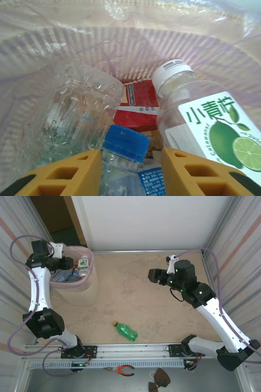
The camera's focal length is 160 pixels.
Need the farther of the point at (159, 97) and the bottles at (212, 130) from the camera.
point at (159, 97)
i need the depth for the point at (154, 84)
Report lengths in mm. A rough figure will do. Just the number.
158
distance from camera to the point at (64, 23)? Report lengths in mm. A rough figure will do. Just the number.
106
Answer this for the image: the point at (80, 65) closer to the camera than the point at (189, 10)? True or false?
False.
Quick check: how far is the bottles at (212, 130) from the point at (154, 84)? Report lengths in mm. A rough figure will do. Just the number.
67
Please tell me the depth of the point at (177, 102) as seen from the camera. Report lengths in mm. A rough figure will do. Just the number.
126
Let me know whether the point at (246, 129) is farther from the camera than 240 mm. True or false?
False.
